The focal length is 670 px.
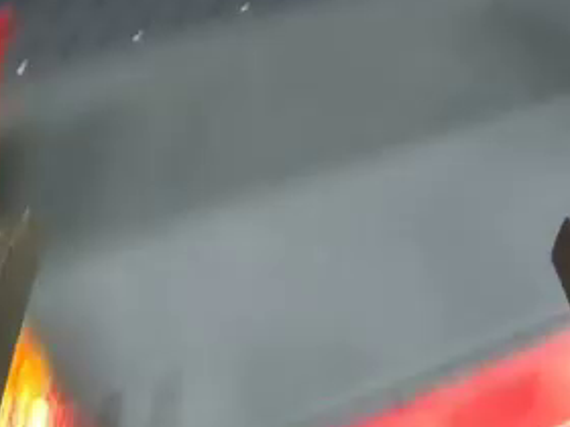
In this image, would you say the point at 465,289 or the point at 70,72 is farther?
the point at 70,72

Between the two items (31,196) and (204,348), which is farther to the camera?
(31,196)

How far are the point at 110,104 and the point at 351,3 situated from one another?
0.191m

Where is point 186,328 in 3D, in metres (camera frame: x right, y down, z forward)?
(-0.041, 0.048, 0.274)

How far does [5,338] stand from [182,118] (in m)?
0.295

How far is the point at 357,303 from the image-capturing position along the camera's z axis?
283 mm

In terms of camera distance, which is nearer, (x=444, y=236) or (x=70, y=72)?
(x=444, y=236)

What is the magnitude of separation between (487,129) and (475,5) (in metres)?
0.141

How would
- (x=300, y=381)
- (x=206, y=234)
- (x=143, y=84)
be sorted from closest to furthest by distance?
1. (x=300, y=381)
2. (x=206, y=234)
3. (x=143, y=84)

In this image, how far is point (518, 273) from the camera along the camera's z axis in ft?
0.964

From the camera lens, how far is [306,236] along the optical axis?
1.030 feet

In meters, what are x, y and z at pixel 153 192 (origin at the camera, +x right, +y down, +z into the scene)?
(-0.068, -0.010, 0.341)

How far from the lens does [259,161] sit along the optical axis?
0.358m

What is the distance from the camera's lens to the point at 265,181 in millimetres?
345

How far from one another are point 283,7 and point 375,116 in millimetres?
137

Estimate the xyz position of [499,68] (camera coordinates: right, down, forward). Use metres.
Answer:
(0.128, -0.086, 0.416)

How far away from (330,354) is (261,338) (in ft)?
0.095

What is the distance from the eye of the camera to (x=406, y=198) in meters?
0.333

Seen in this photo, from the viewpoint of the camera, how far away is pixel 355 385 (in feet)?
0.822

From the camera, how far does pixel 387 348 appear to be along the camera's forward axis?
264 millimetres

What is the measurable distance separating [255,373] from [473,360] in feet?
0.276

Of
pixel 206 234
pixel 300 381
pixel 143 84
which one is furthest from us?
pixel 143 84

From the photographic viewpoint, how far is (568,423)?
276 mm
